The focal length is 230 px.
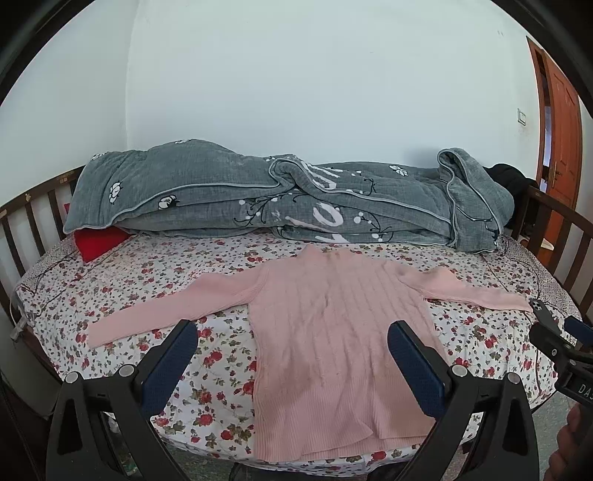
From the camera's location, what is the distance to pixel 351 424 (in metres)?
0.245

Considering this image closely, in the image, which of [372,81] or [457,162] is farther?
[372,81]

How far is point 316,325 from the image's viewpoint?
15.32 inches

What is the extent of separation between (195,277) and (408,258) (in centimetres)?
59.4

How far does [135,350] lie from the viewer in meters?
0.322

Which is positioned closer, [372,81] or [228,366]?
[228,366]

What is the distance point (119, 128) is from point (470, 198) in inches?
64.22

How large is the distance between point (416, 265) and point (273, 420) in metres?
0.536

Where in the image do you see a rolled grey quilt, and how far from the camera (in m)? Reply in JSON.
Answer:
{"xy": [289, 204], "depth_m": 0.668}

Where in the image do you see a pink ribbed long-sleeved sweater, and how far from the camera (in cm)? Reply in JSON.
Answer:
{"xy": [334, 333], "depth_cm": 37.4}

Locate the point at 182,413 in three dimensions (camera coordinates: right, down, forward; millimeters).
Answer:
(-170, 243, 264)

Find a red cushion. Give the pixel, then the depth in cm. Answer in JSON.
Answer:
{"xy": [98, 242], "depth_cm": 62.6}

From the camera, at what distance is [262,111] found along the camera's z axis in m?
0.831

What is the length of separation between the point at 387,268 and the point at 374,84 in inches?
31.69

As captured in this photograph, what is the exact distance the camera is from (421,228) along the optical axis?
672 millimetres

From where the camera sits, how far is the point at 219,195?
64.8cm

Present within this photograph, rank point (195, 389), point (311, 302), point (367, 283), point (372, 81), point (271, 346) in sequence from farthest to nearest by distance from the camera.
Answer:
point (372, 81), point (367, 283), point (311, 302), point (271, 346), point (195, 389)

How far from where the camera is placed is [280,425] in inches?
9.84

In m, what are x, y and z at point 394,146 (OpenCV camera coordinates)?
(0.457, -0.496, 0.856)

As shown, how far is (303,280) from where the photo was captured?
51.6 centimetres
